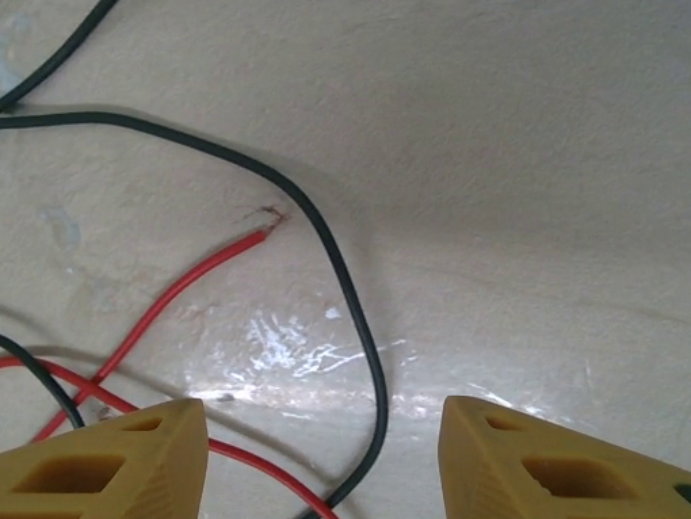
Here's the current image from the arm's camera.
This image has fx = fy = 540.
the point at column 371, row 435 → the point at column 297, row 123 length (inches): 3
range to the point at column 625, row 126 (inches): 5
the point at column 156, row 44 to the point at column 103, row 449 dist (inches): 4
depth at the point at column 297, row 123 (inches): 5
